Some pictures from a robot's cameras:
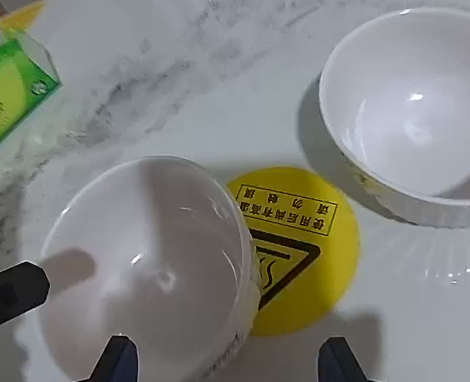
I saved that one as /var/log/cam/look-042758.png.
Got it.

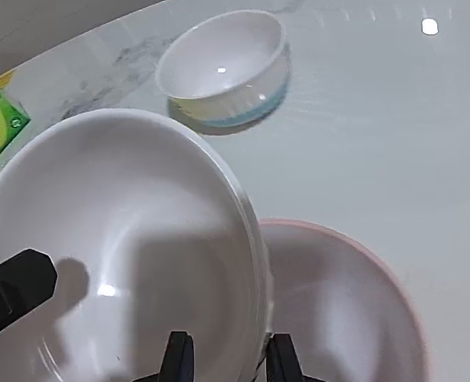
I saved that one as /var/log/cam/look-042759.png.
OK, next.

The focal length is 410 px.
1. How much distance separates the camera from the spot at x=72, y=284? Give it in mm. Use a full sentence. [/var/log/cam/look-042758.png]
The spot at x=72, y=284 lies at roughly 205 millimeters from the camera.
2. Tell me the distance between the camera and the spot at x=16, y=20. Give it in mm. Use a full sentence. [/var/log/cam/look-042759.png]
Looking through the camera, the spot at x=16, y=20 is about 1186 millimeters away.
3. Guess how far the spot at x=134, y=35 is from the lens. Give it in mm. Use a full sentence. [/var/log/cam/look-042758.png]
The estimated depth of the spot at x=134, y=35 from the camera is 373 millimeters.
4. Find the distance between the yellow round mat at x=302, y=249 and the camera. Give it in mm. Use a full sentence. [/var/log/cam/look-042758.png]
Looking through the camera, the yellow round mat at x=302, y=249 is about 217 millimeters away.
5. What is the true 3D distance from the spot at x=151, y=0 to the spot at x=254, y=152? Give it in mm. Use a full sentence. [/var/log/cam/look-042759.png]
A string stretched from the spot at x=151, y=0 to the spot at x=254, y=152 would measure 1015 millimeters.
